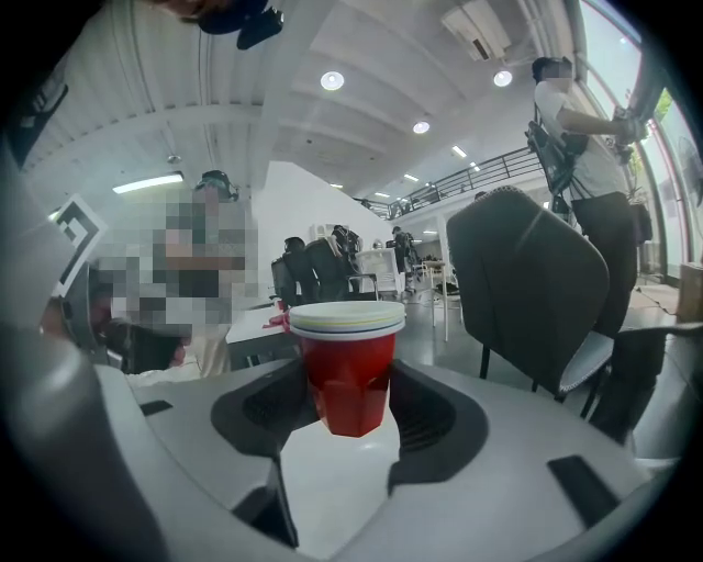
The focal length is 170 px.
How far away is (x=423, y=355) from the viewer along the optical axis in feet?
3.69

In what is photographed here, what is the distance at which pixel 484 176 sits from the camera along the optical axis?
12.437 ft

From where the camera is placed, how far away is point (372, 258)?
180.2 centimetres

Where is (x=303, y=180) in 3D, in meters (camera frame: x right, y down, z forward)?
(-1.155, -2.379, 3.595)

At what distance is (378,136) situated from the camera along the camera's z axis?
4.92 m

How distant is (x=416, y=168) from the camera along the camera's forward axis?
5696 mm

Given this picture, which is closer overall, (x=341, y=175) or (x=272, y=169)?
(x=272, y=169)

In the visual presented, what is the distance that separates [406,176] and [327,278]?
6911 mm

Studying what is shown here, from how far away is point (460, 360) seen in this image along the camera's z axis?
0.94 meters

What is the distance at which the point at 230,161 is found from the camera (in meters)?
1.83

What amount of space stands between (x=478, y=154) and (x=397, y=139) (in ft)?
9.56

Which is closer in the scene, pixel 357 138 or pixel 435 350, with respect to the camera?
pixel 435 350

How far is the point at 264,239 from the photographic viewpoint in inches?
108.65

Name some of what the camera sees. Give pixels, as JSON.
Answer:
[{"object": "red cup", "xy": [348, 379]}]

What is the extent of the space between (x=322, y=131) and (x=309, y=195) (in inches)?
120.00

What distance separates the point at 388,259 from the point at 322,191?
3135 mm

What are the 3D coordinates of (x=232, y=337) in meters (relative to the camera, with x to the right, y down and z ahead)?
(-0.548, 0.273, 0.644)

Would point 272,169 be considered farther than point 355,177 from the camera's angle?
No
